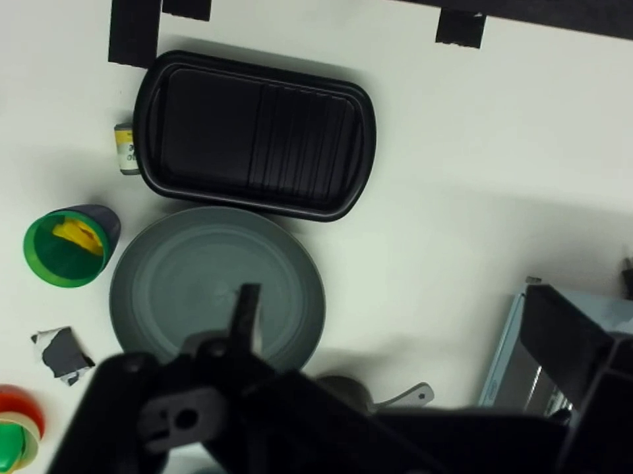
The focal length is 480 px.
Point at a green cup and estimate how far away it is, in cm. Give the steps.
Pixel: (64, 266)
Edges: (66, 207), (79, 286)
Apparent span = √((79 − 66)² + (286 − 207)²) = 80 px
True span ≈ 8.3 cm
Distance from the camera = focal length × true span / apparent span = 480 × 8.3 / 80 = 49.8 cm
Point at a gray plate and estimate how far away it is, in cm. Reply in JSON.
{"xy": [210, 263], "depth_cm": 58.6}
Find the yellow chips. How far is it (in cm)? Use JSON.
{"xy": [79, 235], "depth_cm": 51.4}
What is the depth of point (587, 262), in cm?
61.6
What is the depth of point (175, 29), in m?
0.51
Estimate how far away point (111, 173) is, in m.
0.55
